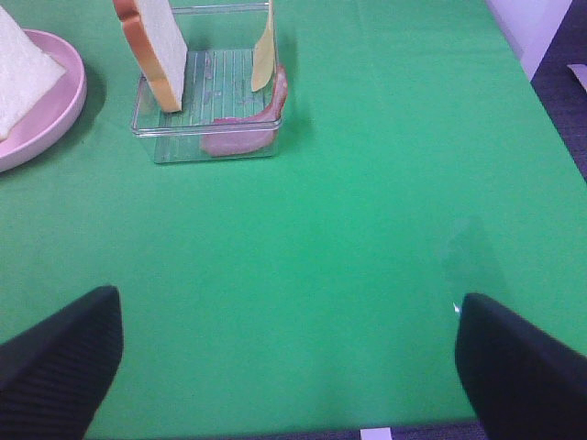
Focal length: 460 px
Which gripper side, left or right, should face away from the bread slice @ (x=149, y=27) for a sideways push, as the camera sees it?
right
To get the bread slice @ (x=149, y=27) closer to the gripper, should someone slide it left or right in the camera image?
right
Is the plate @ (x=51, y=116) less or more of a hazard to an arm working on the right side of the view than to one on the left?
less
